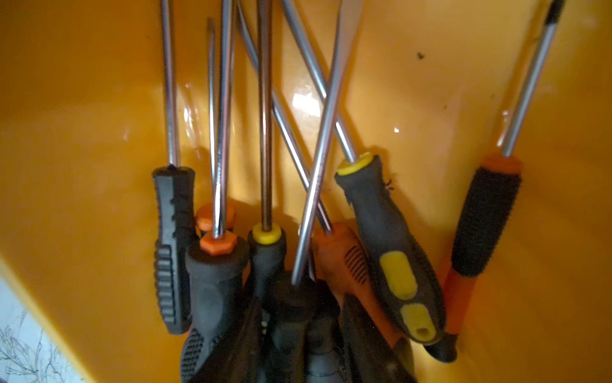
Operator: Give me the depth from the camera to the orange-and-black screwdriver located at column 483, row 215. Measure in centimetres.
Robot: approximately 8.0 centimetres
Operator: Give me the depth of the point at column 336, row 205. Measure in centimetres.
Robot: approximately 10.0 centimetres
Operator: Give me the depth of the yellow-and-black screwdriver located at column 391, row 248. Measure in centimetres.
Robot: approximately 8.0 centimetres
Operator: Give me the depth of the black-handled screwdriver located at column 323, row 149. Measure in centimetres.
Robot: approximately 8.1 centimetres
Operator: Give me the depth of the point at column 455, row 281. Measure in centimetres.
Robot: approximately 9.3 centimetres
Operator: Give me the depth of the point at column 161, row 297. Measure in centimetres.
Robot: approximately 8.8 centimetres
